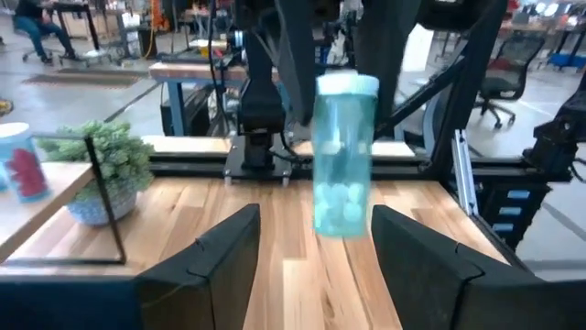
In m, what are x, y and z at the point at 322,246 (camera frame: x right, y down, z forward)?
(0.040, 0.113, 0.427)

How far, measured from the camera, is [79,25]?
4776mm

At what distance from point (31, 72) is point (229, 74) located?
14.845 feet

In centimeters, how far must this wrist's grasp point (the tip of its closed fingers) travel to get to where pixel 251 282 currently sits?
3.5

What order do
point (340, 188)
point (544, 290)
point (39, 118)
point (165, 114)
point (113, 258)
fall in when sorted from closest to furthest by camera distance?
1. point (544, 290)
2. point (340, 188)
3. point (113, 258)
4. point (165, 114)
5. point (39, 118)

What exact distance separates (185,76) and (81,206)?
49.06 inches

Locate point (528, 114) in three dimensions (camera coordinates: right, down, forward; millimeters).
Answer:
(2834, -645, 3557)

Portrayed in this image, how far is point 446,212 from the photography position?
511mm

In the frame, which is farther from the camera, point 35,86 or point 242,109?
point 35,86

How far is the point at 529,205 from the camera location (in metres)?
0.61

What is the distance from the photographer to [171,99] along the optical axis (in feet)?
5.07

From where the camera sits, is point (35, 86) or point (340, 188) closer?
point (340, 188)

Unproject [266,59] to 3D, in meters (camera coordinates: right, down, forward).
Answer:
(-0.043, -0.168, 0.459)

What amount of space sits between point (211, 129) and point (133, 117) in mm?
1173

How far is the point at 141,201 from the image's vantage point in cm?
50.1

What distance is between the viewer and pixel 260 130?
1.748 feet

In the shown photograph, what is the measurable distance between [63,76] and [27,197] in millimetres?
5235

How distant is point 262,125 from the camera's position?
0.52 metres

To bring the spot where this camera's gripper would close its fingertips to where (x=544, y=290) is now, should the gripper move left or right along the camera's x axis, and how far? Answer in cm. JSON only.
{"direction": "right", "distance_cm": 2.7}

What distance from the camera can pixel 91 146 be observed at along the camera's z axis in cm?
30.1

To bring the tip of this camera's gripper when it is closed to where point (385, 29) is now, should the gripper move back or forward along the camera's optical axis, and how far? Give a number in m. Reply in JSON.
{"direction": "forward", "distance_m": 0.029}

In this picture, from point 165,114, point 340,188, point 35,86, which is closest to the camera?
point 340,188

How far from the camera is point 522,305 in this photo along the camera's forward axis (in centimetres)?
4.7

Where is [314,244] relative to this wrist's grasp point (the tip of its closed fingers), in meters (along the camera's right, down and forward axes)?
(0.018, 0.092, 0.319)

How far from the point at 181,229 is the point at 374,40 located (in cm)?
39.7

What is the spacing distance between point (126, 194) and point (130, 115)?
10.186ft

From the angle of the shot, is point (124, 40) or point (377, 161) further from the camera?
point (124, 40)
